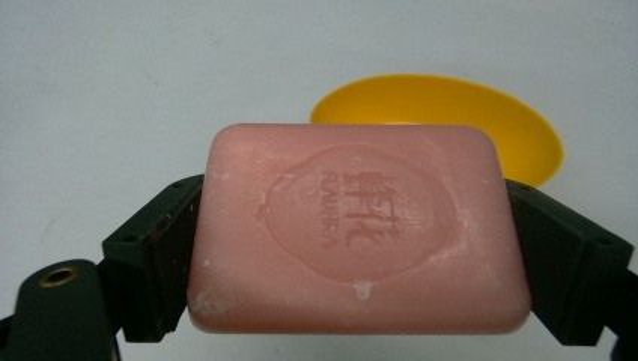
**Do you know how wide the pink soap is? I need it in cm. Digits only.**
4.7

**How big is the pink soap along its longest side? I need it in cm. Digits only.**
7.2

**I'd like to know the distance between the pink soap near (355,238) and the yellow bowl near (397,98). I need it in cm. Digits only.**
14.5

**Which is further off, the yellow bowl or the pink soap?**
yellow bowl

